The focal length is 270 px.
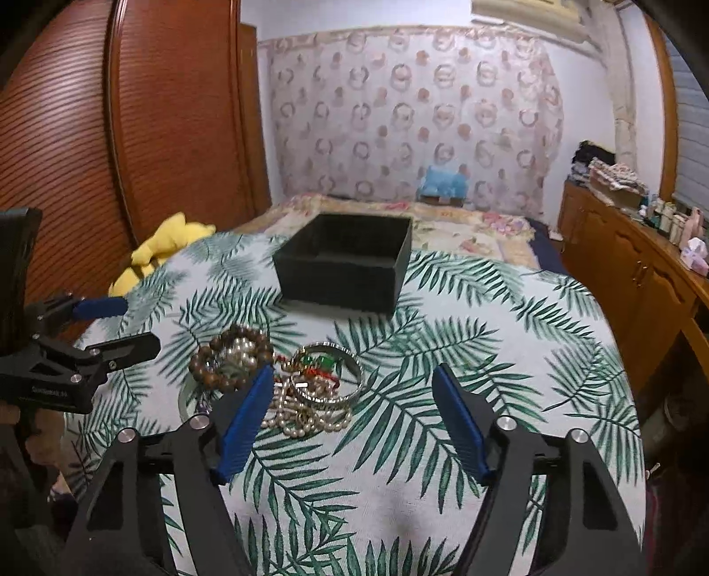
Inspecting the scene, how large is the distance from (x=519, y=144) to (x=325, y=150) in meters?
1.535

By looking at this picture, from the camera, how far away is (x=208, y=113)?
90.5 cm

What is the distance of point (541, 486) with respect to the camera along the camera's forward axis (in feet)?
0.387

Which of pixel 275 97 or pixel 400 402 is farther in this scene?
pixel 275 97

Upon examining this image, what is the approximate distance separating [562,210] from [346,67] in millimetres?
2011

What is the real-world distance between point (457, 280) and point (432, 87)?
196.2cm

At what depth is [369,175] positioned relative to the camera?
202.6 centimetres

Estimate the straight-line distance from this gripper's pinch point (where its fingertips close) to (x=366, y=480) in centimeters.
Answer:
8.1

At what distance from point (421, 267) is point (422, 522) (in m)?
0.285

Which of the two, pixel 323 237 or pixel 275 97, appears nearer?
pixel 323 237

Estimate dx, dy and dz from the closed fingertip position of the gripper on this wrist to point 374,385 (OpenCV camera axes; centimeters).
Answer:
(1.6, 3.2, 7.8)

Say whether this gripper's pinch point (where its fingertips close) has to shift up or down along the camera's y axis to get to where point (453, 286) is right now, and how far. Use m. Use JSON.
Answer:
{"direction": "up", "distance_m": 0.052}

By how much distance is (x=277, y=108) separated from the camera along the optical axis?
186.4cm

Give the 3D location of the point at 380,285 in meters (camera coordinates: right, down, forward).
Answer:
(0.025, -0.012, 0.251)

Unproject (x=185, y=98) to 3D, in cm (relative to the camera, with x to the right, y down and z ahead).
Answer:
(-70.7, -84.6, 75.0)

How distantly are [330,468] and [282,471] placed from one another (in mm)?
33

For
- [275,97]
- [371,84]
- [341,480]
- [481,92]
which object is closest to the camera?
[341,480]

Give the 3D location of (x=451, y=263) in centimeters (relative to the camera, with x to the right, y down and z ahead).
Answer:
(13.0, -4.6, 34.2)

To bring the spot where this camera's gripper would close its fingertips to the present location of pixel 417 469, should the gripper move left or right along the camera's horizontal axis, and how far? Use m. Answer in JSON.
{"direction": "right", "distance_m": 0.041}

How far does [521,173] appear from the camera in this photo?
1.585 m

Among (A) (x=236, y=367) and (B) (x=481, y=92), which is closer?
(A) (x=236, y=367)

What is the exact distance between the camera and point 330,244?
14.77 inches

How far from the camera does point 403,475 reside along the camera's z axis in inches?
5.78

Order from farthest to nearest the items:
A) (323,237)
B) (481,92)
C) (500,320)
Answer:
1. (481,92)
2. (323,237)
3. (500,320)

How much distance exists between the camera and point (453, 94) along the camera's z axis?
57.60 inches

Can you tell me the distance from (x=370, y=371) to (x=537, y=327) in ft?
0.598

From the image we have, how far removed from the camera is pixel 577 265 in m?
1.367
